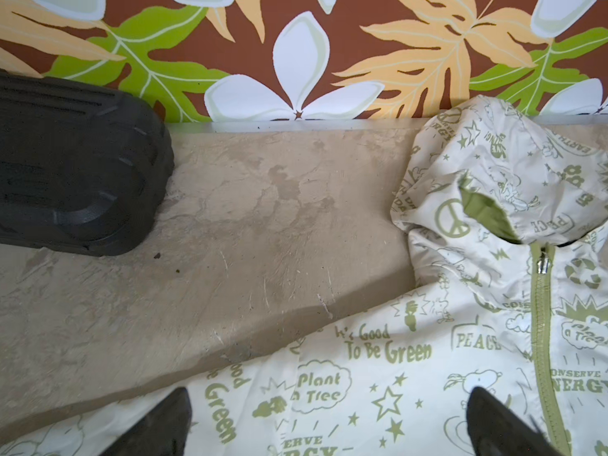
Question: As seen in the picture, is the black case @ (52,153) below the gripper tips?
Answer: no

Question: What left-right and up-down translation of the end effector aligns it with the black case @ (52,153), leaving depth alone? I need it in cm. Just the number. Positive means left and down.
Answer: 21.8, -5.0

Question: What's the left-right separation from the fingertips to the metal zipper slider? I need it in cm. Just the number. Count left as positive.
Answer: -21.4

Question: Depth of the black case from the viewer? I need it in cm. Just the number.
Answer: 22.0

